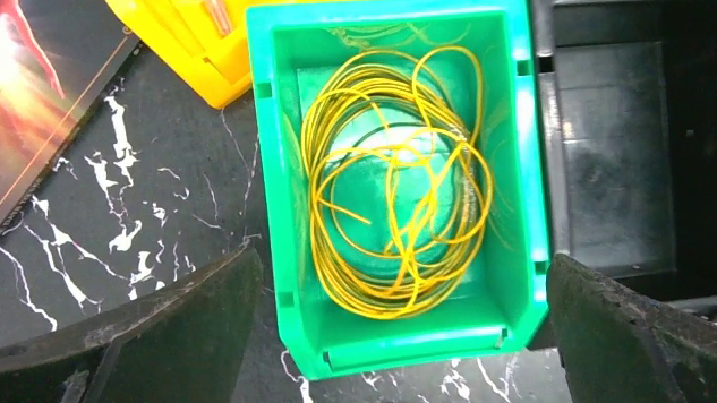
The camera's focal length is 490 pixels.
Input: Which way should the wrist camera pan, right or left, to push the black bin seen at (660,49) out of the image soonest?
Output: Left.
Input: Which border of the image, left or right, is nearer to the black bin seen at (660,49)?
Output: Right.
